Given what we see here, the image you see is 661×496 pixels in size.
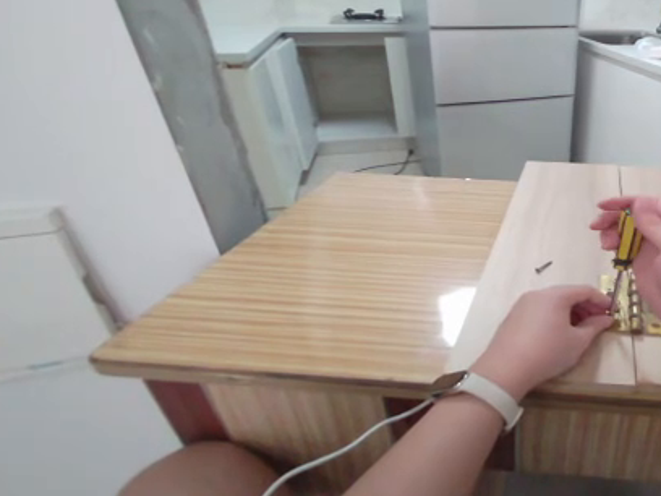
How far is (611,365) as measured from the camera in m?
0.44

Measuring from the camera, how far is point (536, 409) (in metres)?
0.49

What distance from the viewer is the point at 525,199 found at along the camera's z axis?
736mm

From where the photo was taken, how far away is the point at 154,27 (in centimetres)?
63.3

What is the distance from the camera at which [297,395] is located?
0.61 m

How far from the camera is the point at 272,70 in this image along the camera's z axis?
2053mm

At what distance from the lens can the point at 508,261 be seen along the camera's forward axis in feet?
1.98

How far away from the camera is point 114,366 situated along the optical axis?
668 millimetres

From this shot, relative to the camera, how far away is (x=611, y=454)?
0.50 m
